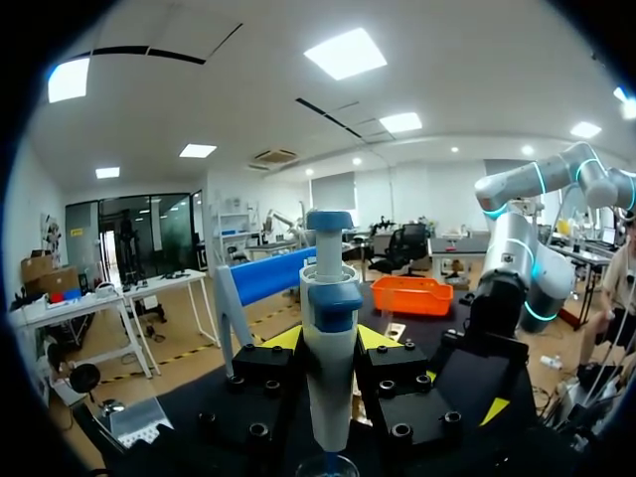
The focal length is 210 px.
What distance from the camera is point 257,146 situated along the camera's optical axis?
11.295 feet

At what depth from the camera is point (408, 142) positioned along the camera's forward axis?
3.46 metres

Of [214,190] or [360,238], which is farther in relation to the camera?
[214,190]

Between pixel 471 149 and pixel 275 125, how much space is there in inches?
155.62

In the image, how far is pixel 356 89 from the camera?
194.9 centimetres

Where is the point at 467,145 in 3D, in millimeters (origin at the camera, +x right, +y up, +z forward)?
(2810, 2097, 3217)

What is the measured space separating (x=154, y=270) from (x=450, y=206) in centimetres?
770.1

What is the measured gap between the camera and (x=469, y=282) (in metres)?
2.11

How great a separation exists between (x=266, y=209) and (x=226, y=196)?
49.72 inches

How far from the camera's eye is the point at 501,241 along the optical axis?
265 mm

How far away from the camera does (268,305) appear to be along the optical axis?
278.7cm

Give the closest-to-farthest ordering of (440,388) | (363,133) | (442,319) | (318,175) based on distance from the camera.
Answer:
(440,388) → (442,319) → (363,133) → (318,175)

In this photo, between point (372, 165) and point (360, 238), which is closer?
point (360, 238)

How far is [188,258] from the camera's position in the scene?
4930 mm

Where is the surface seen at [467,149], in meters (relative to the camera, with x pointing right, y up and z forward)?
(2.997, 2.150, 3.464)

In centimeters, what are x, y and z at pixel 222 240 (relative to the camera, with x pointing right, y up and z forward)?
(-230.4, 17.4, 415.7)

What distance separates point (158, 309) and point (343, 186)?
18.094 feet

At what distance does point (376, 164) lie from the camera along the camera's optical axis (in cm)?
508.8

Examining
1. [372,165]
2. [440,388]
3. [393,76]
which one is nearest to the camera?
[440,388]

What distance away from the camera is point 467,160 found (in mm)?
4113

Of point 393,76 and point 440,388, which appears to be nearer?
point 440,388

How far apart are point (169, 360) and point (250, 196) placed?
448.8 cm

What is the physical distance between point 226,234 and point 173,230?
76.60 inches
